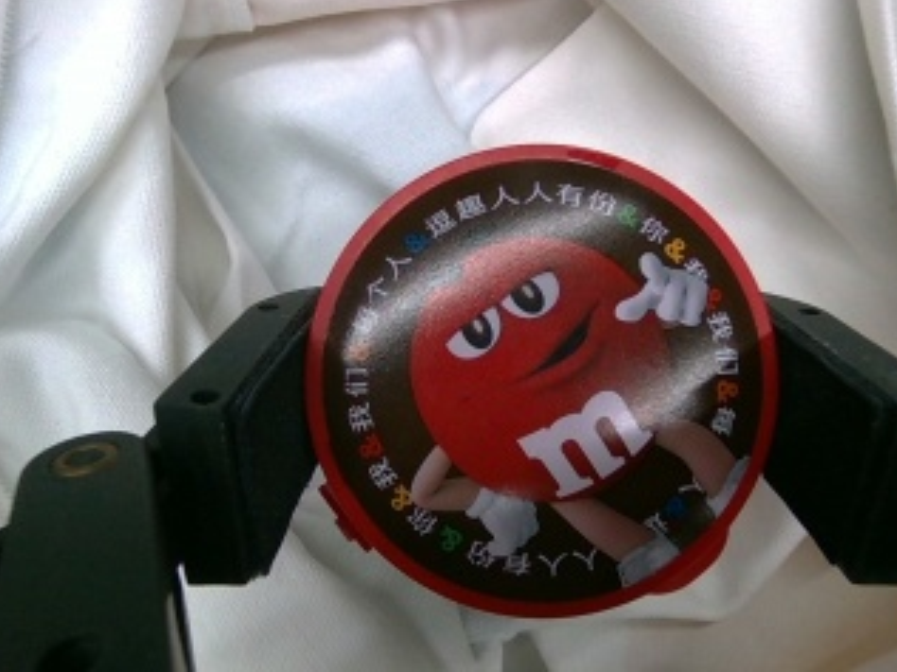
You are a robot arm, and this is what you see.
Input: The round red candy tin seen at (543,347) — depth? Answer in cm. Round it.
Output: 7 centimetres.
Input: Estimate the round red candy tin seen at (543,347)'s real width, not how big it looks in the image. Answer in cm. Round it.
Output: Roughly 6 centimetres.
